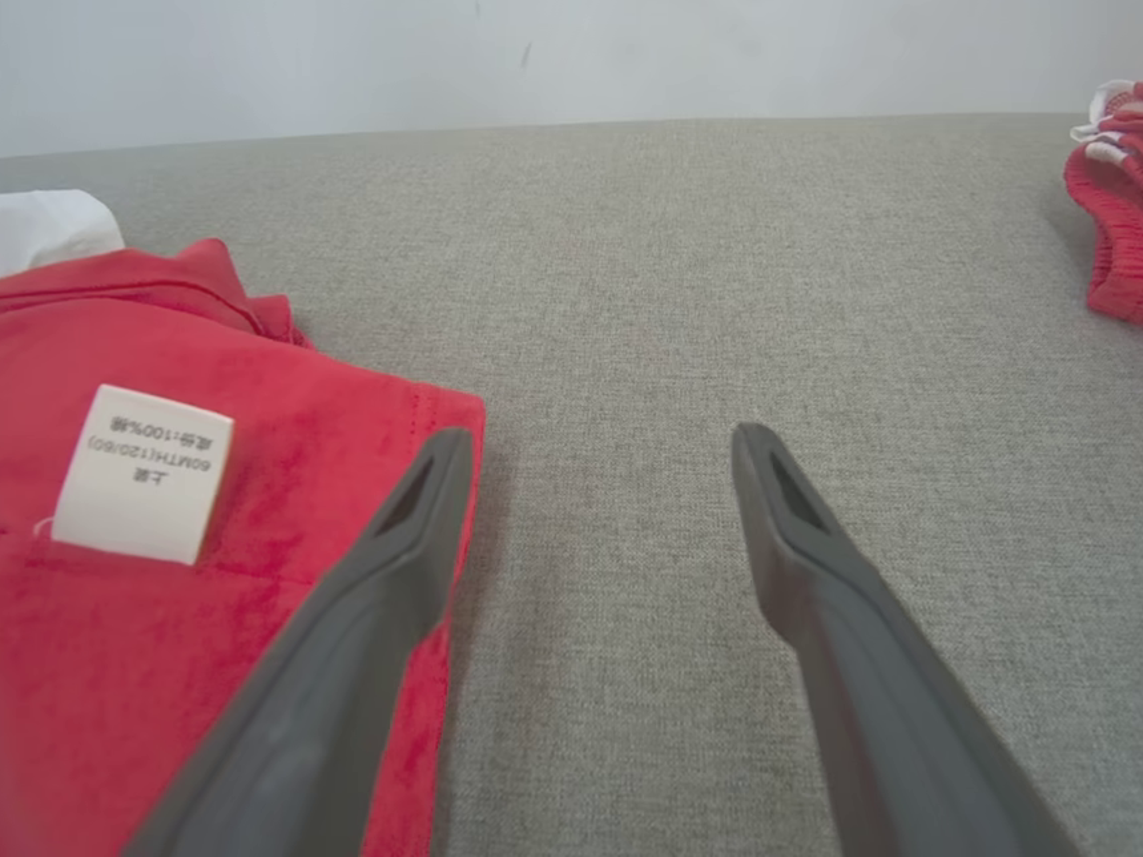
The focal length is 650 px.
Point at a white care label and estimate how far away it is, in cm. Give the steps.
Pixel: (148, 462)
Opposite edges: (122, 551), (165, 400)
Size in the image = √((165 − 122)² + (551 − 400)²) = 157 px
True size ≈ 3.1 cm
Distance = focal length × true size / size in the image = 650 × 3.1 / 157 = 12.8 cm
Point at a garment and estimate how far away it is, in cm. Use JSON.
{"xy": [12, 666], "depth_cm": 11.4}
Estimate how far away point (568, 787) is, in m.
0.140
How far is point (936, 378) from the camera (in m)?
0.210
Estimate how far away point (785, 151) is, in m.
0.338
